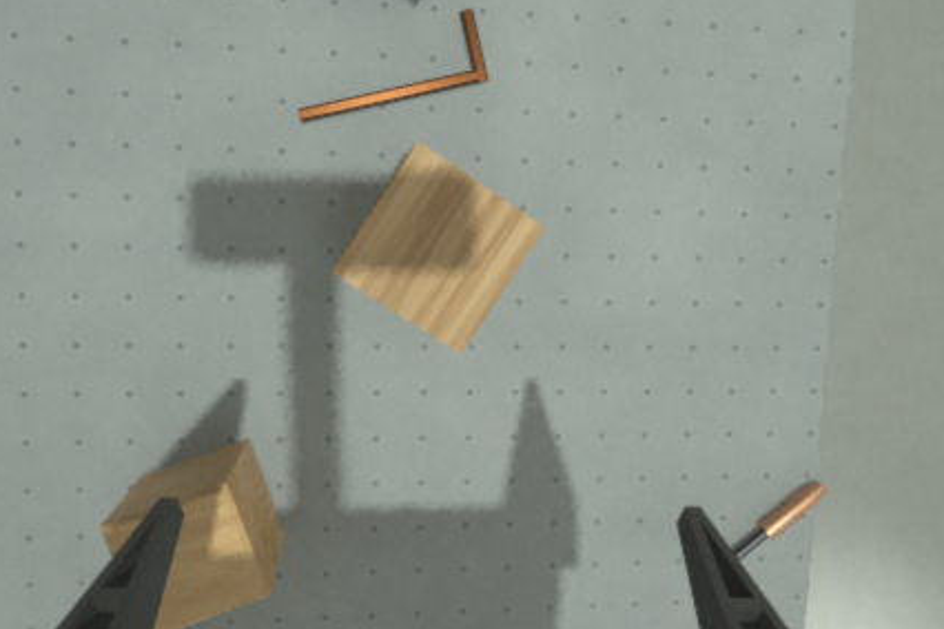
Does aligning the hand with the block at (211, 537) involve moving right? No
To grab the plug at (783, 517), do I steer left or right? My answer: right.
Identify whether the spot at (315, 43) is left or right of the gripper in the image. left
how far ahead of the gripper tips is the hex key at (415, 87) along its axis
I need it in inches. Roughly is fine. The hex key at (415, 87): 6 in.
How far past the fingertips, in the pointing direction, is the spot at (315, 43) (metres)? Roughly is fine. 0.16 m ahead.
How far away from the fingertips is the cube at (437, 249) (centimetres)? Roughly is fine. The cube at (437, 249) is 9 cm away.
